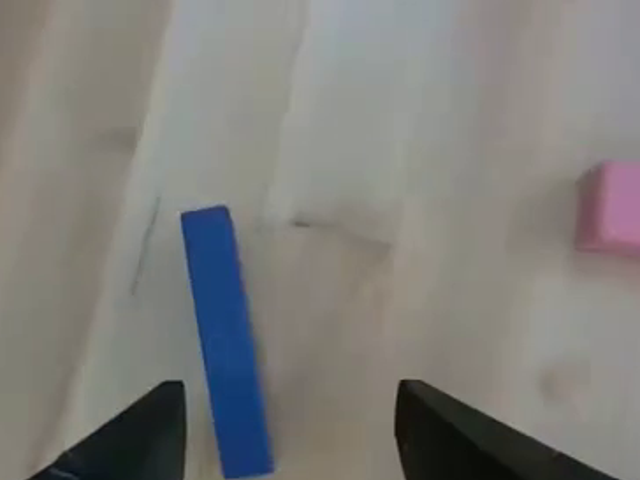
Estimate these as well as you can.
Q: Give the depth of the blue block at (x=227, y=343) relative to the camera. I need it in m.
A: 0.156 meters
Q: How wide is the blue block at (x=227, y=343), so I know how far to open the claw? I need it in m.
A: 0.014 meters
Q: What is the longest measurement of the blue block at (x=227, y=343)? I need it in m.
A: 0.075 meters
